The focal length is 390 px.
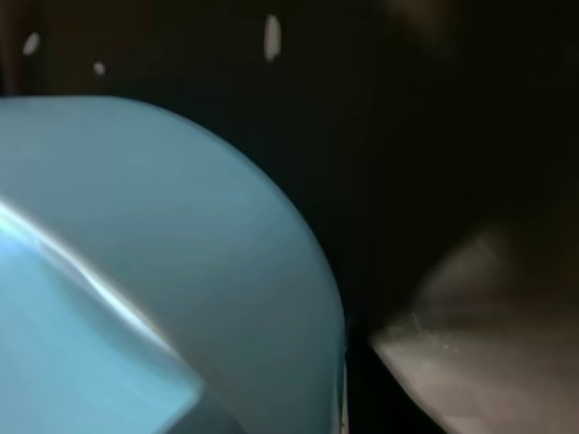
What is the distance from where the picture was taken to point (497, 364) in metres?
0.084

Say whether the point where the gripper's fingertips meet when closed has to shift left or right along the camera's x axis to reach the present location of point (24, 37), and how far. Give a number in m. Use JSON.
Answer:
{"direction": "left", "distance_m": 0.061}

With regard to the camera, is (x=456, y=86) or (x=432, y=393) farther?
(x=432, y=393)

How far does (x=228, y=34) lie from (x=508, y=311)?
0.246 feet

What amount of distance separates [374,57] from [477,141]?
2.2cm

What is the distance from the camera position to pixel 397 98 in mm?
64

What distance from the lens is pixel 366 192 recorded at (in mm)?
75

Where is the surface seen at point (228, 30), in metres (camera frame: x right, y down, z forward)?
(-0.011, -0.033, 0.069)

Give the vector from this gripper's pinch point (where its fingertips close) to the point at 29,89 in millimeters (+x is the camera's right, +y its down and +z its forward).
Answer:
(-65, -65, 0)

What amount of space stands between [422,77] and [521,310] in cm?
4.9

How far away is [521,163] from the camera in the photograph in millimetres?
61

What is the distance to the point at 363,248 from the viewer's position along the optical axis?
82 mm

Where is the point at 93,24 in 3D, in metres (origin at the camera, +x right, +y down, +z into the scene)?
(-0.039, -0.039, 0.079)

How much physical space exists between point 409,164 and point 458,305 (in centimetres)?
3.3

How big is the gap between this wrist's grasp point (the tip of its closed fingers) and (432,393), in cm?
3.4

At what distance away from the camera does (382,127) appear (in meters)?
0.067

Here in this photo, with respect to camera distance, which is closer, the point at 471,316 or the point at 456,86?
the point at 456,86

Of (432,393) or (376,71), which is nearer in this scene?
(376,71)

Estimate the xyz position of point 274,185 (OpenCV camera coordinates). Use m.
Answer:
(-0.003, -0.007, 0.081)

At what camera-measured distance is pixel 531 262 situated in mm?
69

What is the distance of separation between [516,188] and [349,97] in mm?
32

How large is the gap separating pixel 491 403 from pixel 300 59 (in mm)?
88

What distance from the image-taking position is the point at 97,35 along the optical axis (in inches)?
3.14

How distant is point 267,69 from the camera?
70 mm
